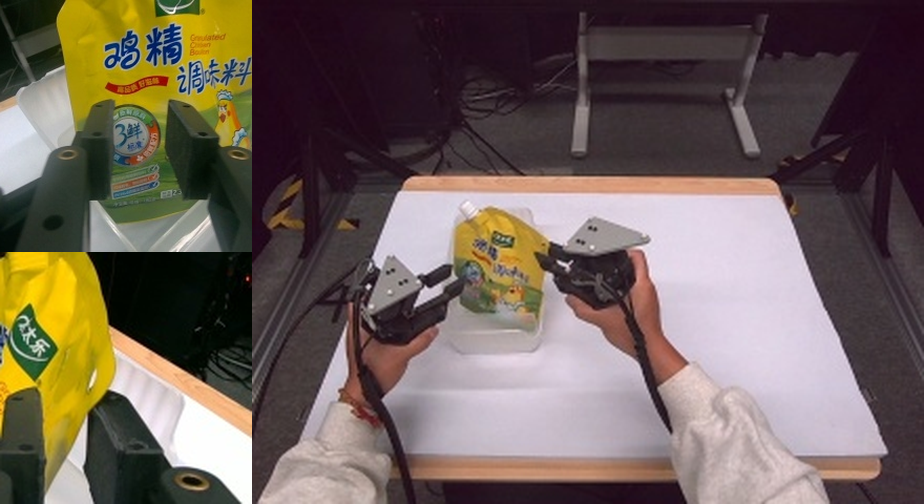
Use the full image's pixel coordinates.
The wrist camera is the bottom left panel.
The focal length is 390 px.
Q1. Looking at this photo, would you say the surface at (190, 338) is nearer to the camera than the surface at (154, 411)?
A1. Nope.

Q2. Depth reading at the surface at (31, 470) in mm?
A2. Approximately 73mm.

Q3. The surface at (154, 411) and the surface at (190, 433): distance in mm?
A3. Approximately 111mm.

